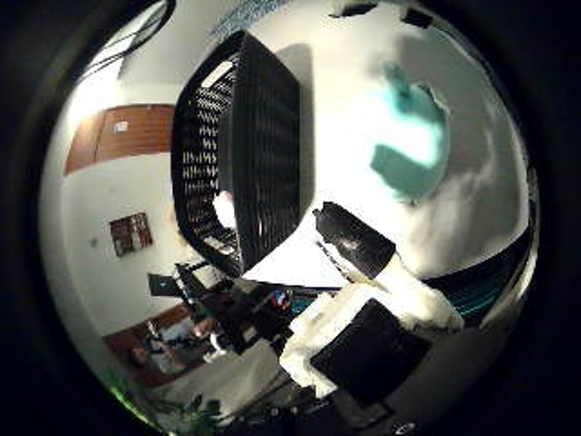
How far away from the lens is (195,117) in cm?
27.3

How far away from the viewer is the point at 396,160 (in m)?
0.14

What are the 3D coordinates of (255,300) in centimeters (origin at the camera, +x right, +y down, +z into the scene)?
(-20.3, 53.7, 75.0)

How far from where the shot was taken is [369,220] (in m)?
0.18

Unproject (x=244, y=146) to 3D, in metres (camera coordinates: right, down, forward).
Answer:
(-0.041, -0.064, 0.117)

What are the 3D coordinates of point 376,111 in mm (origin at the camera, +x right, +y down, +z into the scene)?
(123, -142, 137)

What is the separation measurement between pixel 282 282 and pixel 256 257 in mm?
196

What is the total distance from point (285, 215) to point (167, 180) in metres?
2.74

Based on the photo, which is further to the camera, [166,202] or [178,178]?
[166,202]

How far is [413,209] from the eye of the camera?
141 mm

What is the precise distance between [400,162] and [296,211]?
0.571ft

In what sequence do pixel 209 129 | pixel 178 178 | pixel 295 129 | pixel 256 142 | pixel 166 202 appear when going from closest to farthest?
1. pixel 256 142
2. pixel 295 129
3. pixel 178 178
4. pixel 209 129
5. pixel 166 202

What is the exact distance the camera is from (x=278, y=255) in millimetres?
300

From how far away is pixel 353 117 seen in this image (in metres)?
0.16

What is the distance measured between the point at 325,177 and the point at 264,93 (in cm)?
14.4

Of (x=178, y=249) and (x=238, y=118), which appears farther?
(x=178, y=249)

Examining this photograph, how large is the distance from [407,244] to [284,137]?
0.23 m

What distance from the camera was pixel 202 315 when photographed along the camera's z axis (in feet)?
2.84

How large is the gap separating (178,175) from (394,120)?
0.44 meters

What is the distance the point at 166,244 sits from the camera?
1717 mm

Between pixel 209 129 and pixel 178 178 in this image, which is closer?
pixel 178 178

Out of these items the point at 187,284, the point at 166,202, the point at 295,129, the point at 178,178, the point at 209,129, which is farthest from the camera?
the point at 166,202

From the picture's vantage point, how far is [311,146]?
0.678 feet
